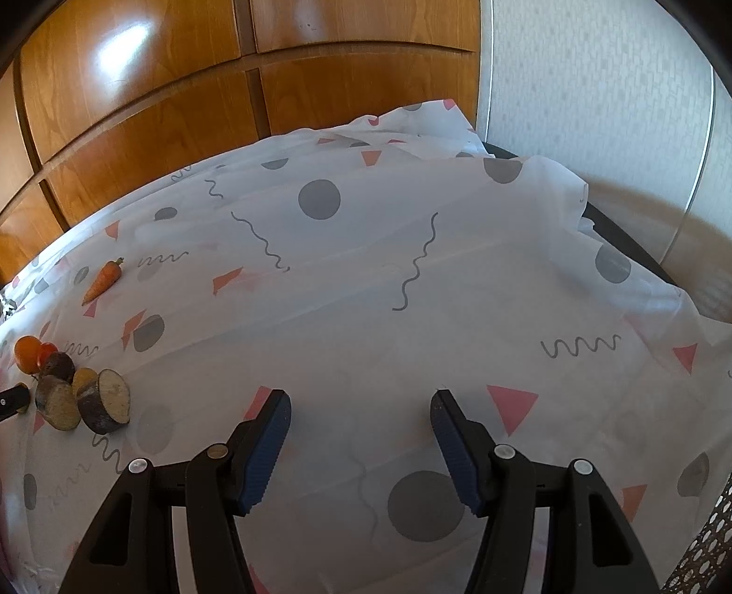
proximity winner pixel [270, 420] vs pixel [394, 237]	Pixel [270, 420]
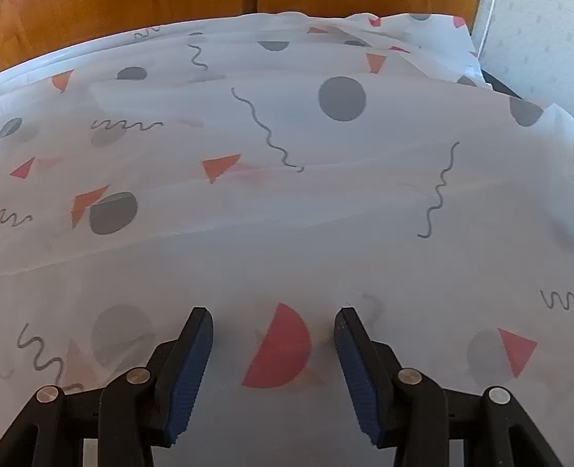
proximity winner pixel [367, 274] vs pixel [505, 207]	Pixel [367, 274]
